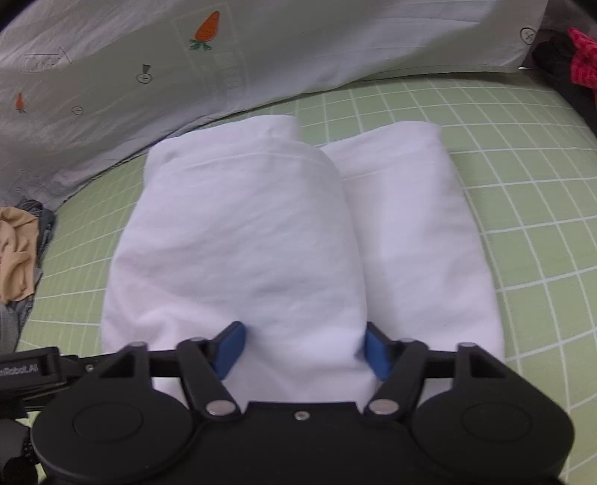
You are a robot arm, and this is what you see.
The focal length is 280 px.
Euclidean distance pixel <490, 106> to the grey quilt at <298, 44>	26.2 centimeters
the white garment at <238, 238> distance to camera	13.5 centimeters
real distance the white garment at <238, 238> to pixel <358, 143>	13.5 centimeters
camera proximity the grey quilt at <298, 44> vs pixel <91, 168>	the grey quilt at <298, 44>
